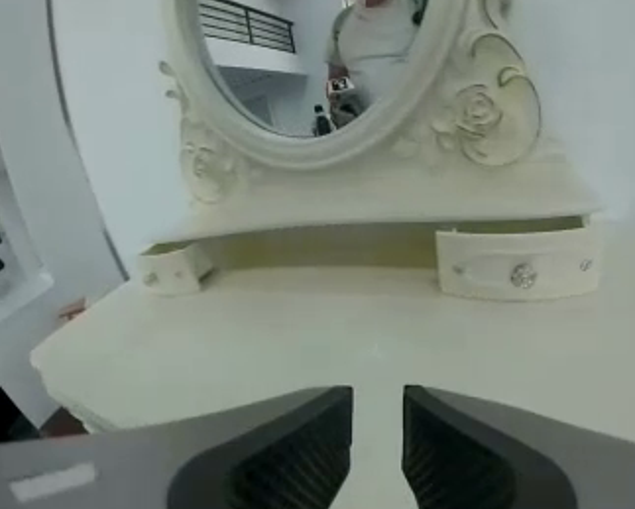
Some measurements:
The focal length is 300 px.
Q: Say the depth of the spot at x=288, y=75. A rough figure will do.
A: Somewhere near 50 centimeters.
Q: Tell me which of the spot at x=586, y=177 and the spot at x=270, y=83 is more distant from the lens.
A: The spot at x=270, y=83 is further.
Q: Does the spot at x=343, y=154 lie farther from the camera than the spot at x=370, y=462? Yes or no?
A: yes
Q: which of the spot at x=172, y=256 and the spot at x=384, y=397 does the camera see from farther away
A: The spot at x=172, y=256 is the farther one.
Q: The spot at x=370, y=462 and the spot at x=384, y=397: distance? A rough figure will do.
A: Around 6 centimeters.
